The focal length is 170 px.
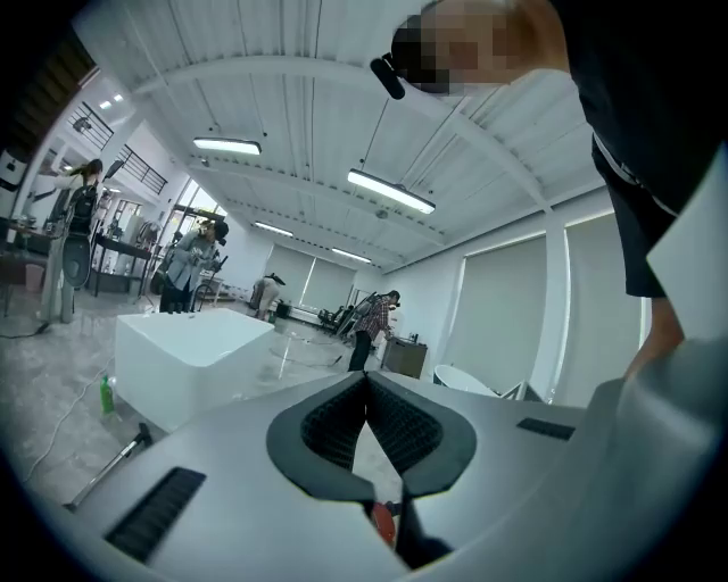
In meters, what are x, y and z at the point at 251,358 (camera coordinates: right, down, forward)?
(-1.046, 0.651, 1.379)

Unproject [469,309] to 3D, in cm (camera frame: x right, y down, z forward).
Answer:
(175.3, 34.6, 261.2)

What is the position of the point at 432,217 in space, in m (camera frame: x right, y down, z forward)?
(1.199, -1.253, 2.773)

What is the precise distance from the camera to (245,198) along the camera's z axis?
365.1 centimetres

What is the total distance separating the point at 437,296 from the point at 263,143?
4016mm

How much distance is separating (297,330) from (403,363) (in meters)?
3.172

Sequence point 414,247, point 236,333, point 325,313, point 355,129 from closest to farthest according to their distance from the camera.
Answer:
point 236,333
point 355,129
point 414,247
point 325,313

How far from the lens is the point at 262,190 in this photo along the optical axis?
3207mm

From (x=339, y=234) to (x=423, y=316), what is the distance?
10.124ft

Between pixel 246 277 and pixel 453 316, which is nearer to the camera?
pixel 453 316

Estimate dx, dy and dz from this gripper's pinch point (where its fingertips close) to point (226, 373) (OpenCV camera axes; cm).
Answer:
(-93.1, 51.6, 80.1)

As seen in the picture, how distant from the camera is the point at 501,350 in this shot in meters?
1.869

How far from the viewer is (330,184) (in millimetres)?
2656

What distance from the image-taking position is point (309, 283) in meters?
4.765

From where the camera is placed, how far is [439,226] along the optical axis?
296.8 centimetres

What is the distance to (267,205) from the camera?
3854 millimetres

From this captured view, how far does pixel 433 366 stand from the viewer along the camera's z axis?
108.24 inches

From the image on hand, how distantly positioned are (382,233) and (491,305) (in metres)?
2.743

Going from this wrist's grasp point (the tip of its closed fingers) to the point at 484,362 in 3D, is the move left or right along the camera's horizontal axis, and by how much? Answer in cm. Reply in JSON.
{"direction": "right", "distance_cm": 168.9}

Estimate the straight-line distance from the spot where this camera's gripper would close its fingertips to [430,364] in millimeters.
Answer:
3257

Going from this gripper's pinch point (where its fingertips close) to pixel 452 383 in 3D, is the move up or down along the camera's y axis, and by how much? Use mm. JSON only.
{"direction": "down", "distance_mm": 1109}

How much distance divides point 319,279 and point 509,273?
437.7cm

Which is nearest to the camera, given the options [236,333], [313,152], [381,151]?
[236,333]

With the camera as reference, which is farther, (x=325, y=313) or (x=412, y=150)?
(x=325, y=313)

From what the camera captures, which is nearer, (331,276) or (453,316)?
(453,316)

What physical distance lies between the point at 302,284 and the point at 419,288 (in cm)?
318.7

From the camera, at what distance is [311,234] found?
451.6cm
